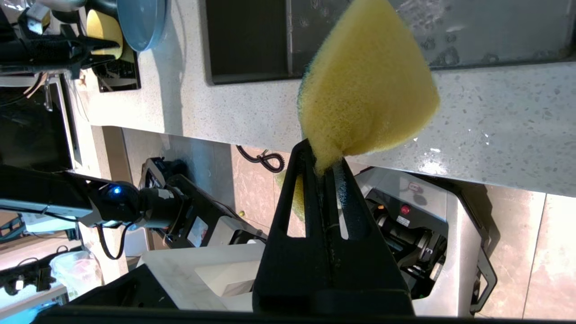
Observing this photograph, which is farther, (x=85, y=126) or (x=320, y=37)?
(x=85, y=126)

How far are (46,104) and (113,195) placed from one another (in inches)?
36.19

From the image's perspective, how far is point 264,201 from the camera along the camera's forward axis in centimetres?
190.0

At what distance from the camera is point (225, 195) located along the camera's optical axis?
2196 millimetres

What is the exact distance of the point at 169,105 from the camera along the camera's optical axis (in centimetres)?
64.1

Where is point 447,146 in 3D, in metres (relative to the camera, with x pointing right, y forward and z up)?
(0.151, 0.272, 0.017)

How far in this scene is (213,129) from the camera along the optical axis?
1.758 ft

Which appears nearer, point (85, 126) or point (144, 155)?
point (85, 126)

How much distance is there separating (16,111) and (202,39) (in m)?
1.102

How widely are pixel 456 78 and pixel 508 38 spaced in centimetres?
21.4

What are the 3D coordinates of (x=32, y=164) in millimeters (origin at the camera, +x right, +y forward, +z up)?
(-1083, 1213, 2)

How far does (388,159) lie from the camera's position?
315 millimetres

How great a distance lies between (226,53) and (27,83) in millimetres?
1047

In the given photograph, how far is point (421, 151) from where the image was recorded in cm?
28.9

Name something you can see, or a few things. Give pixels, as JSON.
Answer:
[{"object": "foam", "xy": [369, 81]}]

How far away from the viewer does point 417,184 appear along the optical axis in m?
0.929

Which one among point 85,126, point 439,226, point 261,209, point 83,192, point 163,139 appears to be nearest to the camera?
point 83,192

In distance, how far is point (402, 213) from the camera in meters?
0.981
